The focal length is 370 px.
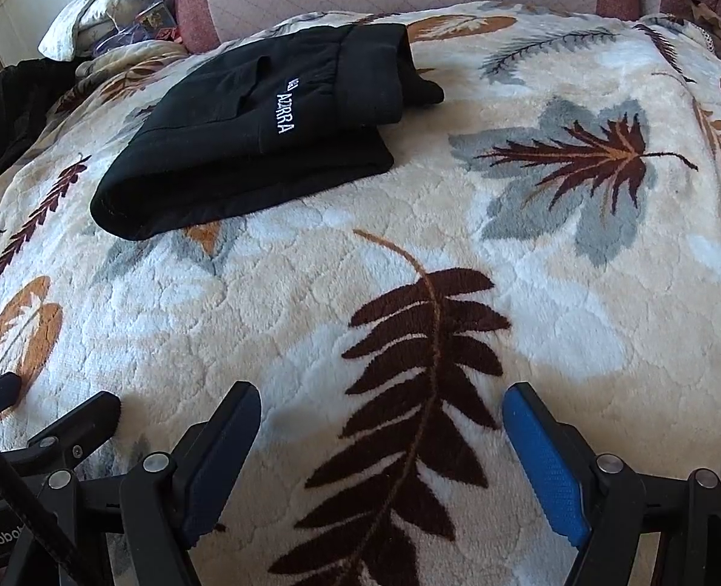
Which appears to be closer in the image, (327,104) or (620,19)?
(327,104)

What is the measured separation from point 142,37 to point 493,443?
2.590 feet

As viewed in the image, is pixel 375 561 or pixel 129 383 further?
pixel 129 383

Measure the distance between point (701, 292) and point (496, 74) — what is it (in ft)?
0.72

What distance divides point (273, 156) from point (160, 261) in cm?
8.5

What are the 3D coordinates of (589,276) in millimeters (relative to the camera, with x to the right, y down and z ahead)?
(94, -6, 133)

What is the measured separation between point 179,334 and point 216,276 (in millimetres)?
34

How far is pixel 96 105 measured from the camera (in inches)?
16.32

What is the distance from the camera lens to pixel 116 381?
143mm

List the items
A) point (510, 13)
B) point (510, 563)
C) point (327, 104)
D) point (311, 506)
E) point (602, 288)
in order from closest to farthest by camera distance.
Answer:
point (510, 563), point (311, 506), point (602, 288), point (327, 104), point (510, 13)

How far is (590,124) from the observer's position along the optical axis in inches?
7.50

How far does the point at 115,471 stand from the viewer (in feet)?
0.38

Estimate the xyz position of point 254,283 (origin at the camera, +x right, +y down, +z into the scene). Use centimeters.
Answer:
(-4.8, -0.4, 16.4)

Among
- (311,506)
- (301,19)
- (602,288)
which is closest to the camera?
(311,506)

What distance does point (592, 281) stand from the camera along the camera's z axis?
13.2 cm

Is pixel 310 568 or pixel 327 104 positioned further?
pixel 327 104

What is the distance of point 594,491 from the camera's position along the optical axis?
6.1 cm

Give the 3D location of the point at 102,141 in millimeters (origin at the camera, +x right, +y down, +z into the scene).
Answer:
(-301, -172, 329)

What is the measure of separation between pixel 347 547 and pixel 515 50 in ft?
1.23

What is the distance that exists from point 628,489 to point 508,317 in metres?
0.08

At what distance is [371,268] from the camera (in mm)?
158

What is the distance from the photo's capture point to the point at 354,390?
12.6 cm

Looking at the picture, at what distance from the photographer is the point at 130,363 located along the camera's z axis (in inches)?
5.83
